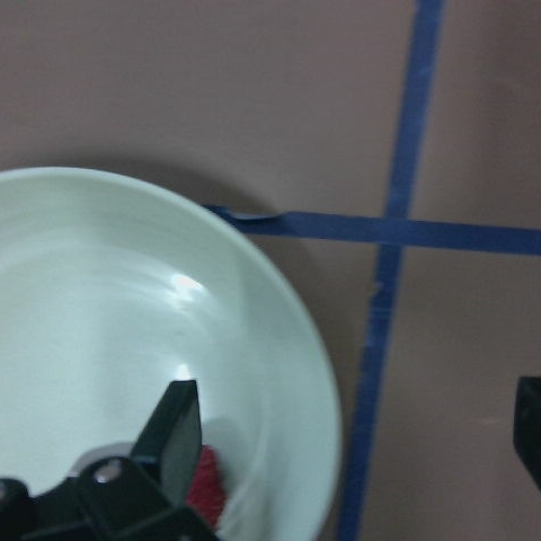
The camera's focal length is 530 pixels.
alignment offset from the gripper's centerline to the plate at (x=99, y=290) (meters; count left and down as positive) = 0.10, -0.02
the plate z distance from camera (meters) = 0.20
